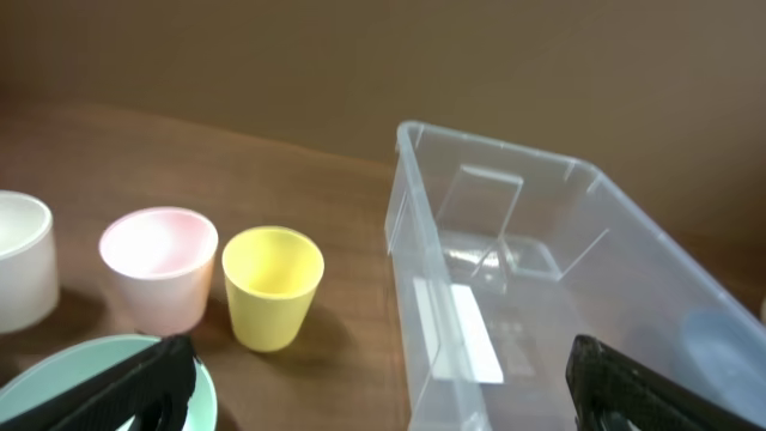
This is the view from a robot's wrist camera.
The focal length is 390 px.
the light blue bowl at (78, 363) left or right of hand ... left
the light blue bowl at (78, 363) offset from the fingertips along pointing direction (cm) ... 11
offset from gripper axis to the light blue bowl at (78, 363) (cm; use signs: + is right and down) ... (-19, 12)
